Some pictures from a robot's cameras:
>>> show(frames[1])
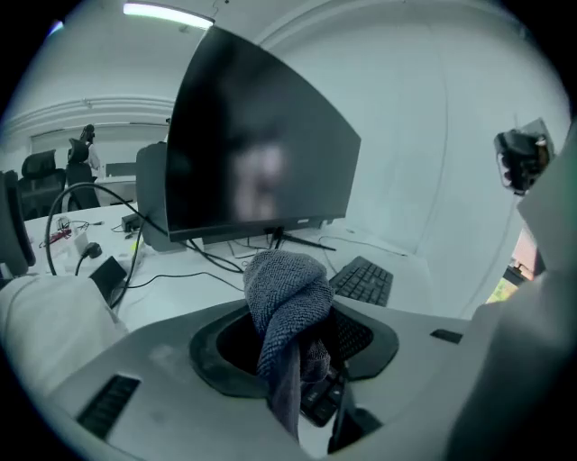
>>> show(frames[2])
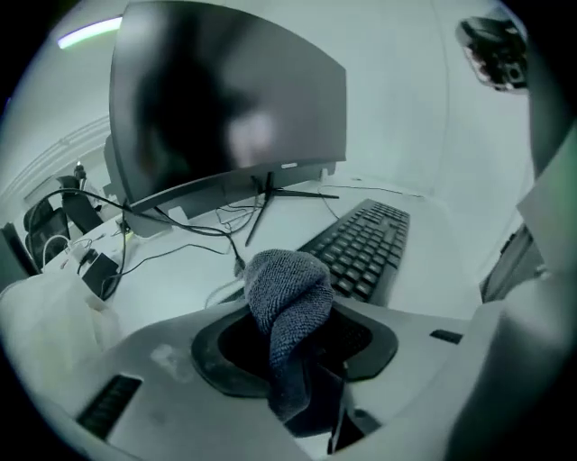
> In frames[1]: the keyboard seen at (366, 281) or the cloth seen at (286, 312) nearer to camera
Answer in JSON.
{"result": "cloth"}
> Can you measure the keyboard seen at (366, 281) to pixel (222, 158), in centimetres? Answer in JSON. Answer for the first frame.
{"result_cm": 40.5}
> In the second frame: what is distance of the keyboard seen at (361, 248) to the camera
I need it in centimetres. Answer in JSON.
{"result_cm": 19.0}
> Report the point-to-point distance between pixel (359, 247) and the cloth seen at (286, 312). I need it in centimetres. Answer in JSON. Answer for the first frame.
{"result_cm": 58.2}
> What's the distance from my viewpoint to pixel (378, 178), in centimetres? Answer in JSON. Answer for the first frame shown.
{"result_cm": 73.5}
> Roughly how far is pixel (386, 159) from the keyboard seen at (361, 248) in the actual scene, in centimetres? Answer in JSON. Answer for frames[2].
{"result_cm": 71.3}
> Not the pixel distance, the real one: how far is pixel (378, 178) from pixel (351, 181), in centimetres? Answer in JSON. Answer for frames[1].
{"result_cm": 37.9}
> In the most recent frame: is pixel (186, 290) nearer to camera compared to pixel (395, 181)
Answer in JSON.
{"result": true}
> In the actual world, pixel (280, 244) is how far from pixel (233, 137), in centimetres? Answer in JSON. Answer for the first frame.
{"result_cm": 32.4}
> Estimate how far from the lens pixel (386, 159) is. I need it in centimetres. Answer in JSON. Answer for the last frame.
{"result_cm": 59.8}
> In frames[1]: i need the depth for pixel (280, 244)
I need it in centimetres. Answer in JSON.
{"result_cm": 43.4}
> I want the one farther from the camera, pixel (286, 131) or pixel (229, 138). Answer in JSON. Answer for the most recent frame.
{"result": "pixel (286, 131)"}
